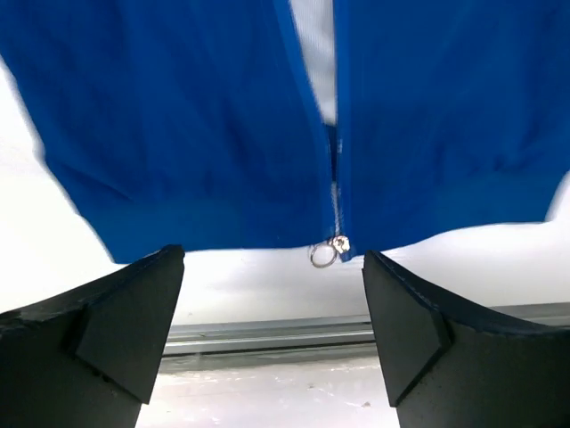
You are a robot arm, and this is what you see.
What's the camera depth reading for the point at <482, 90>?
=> 9.0 inches.
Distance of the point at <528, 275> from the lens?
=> 11.8 inches.
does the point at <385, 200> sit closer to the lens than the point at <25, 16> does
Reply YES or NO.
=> NO.
